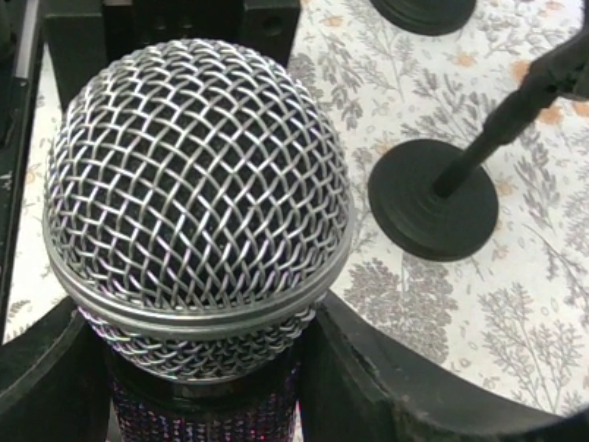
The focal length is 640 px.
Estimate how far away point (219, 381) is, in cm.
10.8
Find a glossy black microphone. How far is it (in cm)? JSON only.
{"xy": [199, 208], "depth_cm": 8.9}
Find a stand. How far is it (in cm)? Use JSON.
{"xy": [428, 190], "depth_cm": 52.0}
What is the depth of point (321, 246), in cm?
9.7
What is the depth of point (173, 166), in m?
0.09
